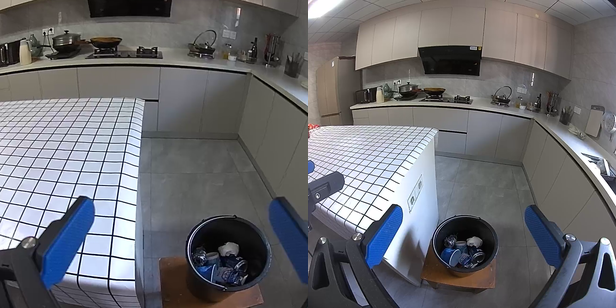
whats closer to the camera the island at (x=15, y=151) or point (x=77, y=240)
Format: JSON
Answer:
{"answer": "point (x=77, y=240)"}
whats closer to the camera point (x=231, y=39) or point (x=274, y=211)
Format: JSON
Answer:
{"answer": "point (x=274, y=211)"}
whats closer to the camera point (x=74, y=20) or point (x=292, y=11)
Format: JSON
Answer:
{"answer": "point (x=292, y=11)"}
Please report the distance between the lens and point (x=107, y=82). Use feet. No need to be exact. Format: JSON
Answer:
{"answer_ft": 6}
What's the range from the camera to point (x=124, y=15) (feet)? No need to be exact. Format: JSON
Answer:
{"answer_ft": 6}
